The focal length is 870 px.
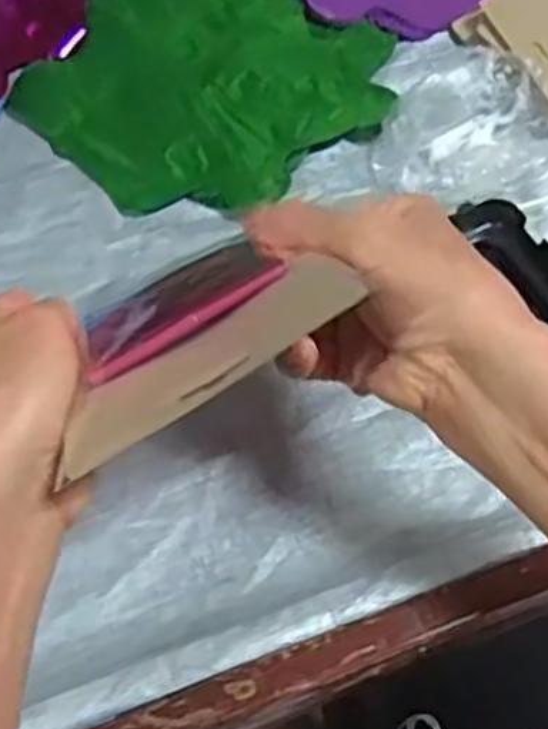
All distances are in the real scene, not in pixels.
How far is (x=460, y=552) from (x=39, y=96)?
42.1 cm

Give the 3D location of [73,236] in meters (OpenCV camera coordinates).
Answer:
(-0.127, -0.081, 0.551)

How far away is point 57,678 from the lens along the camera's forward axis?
39.6cm

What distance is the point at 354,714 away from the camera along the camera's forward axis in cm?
100.8

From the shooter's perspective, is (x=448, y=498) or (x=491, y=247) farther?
(x=491, y=247)

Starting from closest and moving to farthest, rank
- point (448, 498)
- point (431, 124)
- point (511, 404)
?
point (511, 404), point (448, 498), point (431, 124)

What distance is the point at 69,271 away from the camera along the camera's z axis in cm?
53.3

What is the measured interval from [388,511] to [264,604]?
0.262 feet

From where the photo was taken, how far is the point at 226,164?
0.565 meters

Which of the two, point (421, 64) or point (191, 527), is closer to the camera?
point (191, 527)

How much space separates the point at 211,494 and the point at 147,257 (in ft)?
0.525

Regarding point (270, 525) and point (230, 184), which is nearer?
point (270, 525)

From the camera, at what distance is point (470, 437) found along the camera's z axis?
1.097 feet

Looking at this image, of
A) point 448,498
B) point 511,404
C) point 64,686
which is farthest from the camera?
point 448,498

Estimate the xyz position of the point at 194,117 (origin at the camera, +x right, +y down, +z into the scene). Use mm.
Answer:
(-54, -166, 596)

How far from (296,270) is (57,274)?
0.790 feet

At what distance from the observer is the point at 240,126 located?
1.906ft

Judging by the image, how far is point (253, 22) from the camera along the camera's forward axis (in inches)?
25.39

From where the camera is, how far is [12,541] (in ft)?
0.961

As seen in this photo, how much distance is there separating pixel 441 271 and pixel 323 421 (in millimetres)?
165

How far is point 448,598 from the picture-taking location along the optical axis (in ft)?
1.347

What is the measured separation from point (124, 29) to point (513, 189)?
306mm

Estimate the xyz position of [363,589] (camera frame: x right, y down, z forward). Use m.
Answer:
(0.042, 0.107, 0.416)
